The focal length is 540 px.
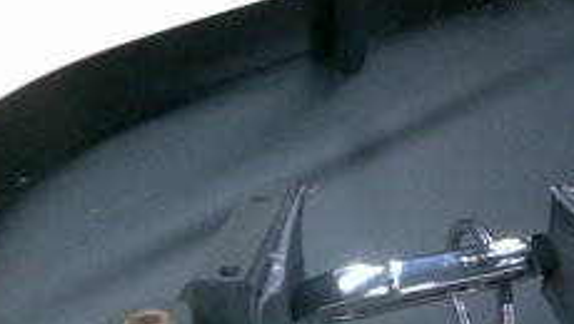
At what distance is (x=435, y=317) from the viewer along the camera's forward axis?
146 millimetres

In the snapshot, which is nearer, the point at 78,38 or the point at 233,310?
the point at 233,310

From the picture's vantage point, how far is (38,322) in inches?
5.87

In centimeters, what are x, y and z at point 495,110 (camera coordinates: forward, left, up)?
(18.2, -7.3, 1.8)

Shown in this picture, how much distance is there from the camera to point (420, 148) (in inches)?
6.88

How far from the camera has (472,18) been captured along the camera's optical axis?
20.4 cm

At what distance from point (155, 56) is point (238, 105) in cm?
3.0

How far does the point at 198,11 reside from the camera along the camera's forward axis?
0.21m

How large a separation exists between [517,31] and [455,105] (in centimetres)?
4.7

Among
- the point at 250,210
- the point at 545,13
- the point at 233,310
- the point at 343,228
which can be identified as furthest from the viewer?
the point at 545,13

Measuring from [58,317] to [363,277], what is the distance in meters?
0.10

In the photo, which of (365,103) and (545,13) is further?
(545,13)

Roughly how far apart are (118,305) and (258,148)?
0.199ft

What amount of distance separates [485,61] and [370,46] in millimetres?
43

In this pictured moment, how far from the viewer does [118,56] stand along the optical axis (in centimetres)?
16.3

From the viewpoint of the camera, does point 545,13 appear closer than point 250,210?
No

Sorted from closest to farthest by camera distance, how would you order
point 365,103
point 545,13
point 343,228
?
point 343,228 < point 365,103 < point 545,13

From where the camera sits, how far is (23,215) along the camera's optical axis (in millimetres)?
165

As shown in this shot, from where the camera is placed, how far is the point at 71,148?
0.18 metres

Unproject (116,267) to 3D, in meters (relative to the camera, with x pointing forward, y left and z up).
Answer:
(0.156, 0.046, -0.029)

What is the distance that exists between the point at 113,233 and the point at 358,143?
0.08 metres

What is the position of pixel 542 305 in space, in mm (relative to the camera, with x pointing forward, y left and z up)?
(147, -74, -42)

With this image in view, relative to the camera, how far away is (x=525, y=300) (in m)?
0.15
